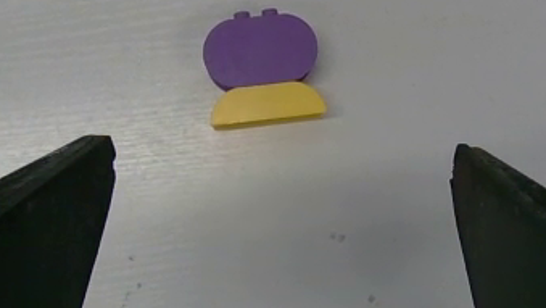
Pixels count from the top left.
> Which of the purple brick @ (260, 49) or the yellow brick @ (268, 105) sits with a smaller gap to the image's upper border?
The purple brick.
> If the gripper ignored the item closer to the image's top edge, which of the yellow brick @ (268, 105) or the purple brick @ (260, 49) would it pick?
The yellow brick.
